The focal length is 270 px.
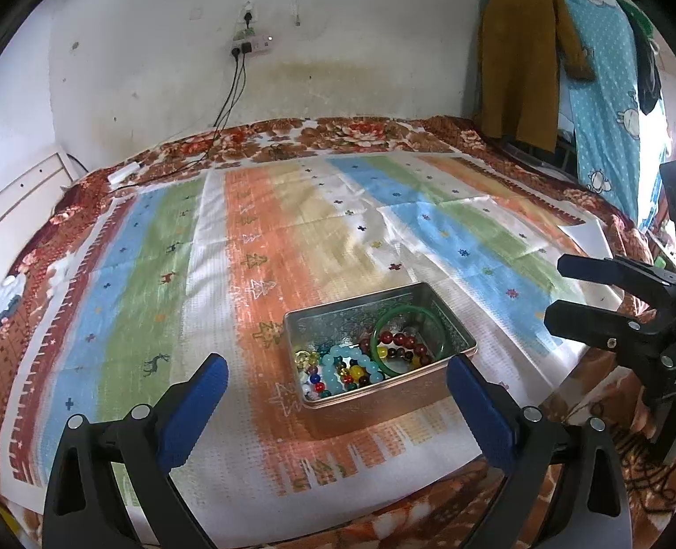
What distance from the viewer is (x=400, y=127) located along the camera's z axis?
1030 mm

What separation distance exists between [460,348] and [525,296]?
0.216 metres

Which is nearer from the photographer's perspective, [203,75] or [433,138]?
[203,75]

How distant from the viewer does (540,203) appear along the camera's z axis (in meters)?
0.645

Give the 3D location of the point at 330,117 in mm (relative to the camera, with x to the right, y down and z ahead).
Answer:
(-30, -679, 1039)

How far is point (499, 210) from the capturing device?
57.1 centimetres

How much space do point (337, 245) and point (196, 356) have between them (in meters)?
0.264

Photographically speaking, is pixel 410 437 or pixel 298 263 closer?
pixel 410 437

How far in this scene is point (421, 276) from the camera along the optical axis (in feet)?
1.189

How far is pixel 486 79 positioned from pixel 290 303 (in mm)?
1306

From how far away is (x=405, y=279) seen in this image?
1.182 ft

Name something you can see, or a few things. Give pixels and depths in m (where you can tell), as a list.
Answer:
- green bangle (407, 339)
- striped cloth (288, 238): 0.442 m
- metal tin (379, 406): 0.181 m

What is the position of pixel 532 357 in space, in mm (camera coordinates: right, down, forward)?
(221, 93, 240)

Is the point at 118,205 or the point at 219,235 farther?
the point at 118,205

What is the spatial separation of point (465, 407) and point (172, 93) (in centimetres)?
125.6

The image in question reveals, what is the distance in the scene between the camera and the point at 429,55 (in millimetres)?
961

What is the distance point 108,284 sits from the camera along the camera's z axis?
33.7 cm

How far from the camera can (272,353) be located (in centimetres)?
26.5
